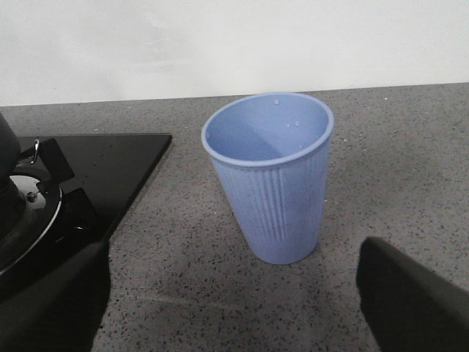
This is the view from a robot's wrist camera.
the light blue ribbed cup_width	7.0 cm
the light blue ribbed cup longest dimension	11.6 cm
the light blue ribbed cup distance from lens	19.9 cm
